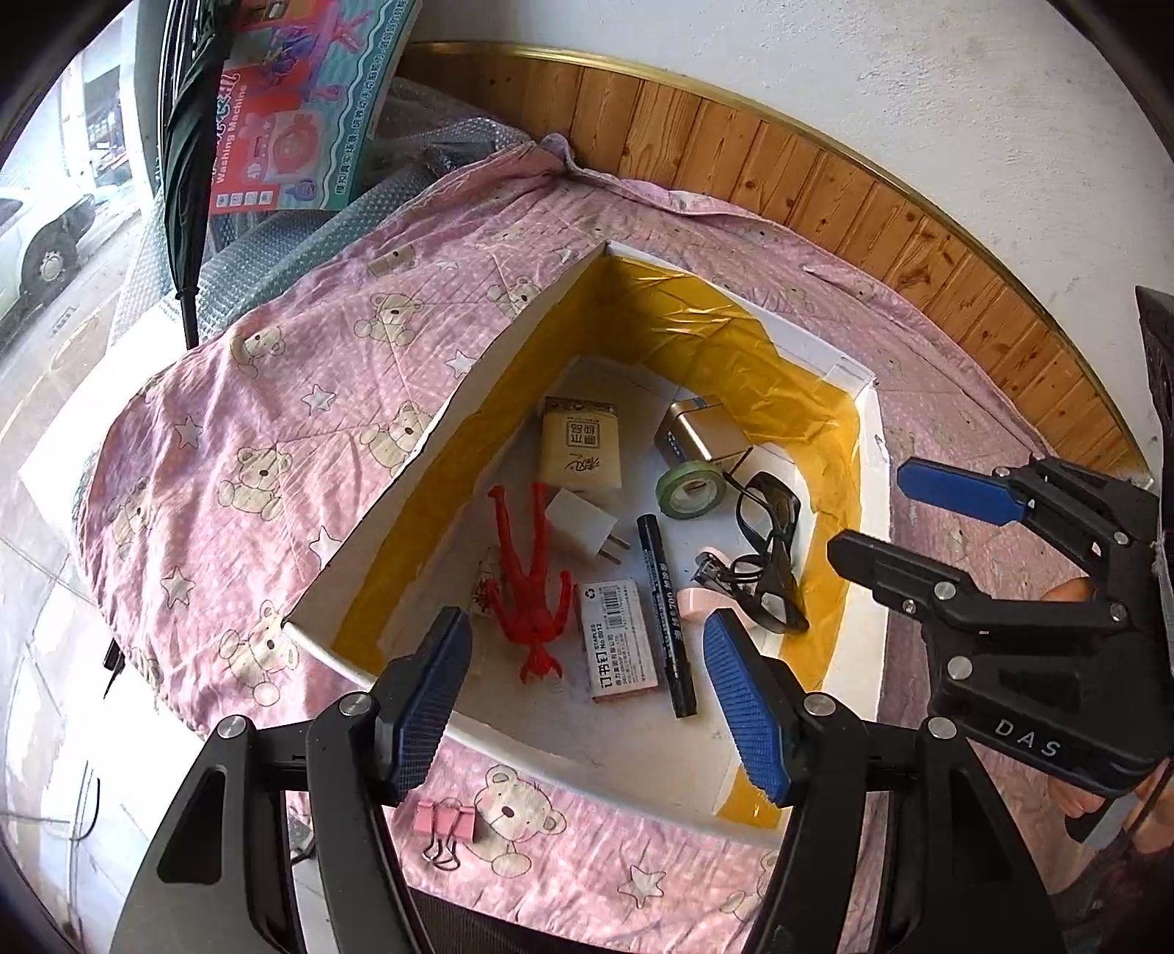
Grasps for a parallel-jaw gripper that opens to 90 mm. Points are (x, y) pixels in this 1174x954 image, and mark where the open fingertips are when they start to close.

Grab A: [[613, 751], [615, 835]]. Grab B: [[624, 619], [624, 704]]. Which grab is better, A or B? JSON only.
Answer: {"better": "A", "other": "misses"}

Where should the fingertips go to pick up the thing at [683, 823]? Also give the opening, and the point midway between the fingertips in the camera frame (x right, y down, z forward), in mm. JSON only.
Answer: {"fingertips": [[603, 831], [633, 762]], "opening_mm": 30, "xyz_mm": [12, 112, 141]}

